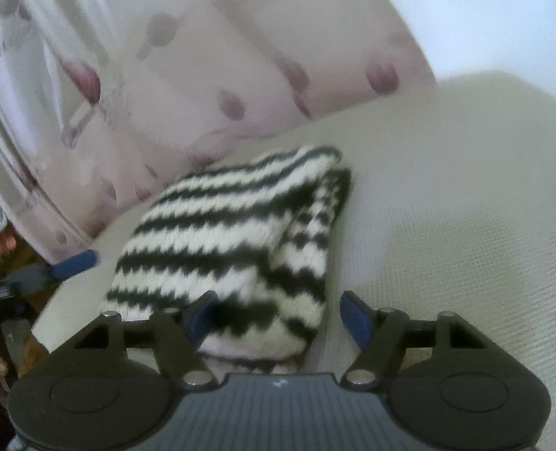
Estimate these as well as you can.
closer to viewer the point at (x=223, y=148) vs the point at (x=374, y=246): The point at (x=374, y=246).
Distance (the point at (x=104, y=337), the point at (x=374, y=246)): 6 inches.
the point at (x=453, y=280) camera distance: 5 inches.
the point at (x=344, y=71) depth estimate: 17 inches.
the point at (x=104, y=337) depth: 3 inches.
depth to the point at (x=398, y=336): 3 inches.
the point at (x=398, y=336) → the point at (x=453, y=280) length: 3 inches.
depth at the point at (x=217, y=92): 20 inches.
